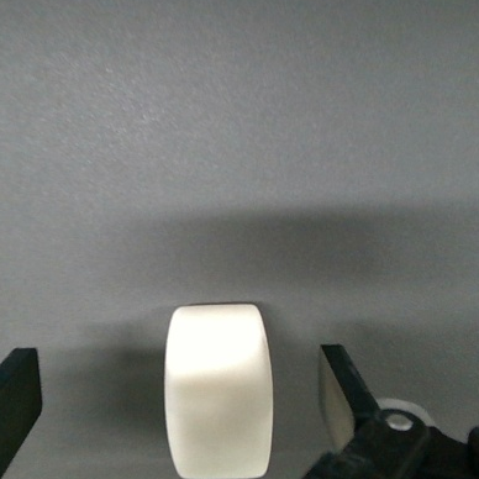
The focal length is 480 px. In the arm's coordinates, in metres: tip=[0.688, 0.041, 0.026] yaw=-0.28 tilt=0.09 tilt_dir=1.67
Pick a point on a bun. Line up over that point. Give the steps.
Bun: pixel (220, 409)
Spot straight below the gripper: (181, 377)
Gap right in the image ≈ 0.014 m
Gap up in the image ≈ -0.006 m
Image right, in the arm's axes = (cos(yaw), sin(yaw)) = (cos(-0.28), sin(-0.28)) = (0.961, -0.276)
Image up, in the arm's axes = (-sin(yaw), cos(yaw)) = (0.276, 0.961)
Move = gap right * image right + gap up * image up = 0.014 * (0.961, -0.276) + (-0.006) * (0.276, 0.961) = (0.012, -0.010) m
Goal = tip + move = (0.688, 0.041) + (0.012, -0.010) = (0.700, 0.031) m
Length of the move = sqrt(0.012^2 + (-0.010)^2) = 0.016 m
Lined up before the move (within 0.02 m)? 0.016 < 0.02, so yes
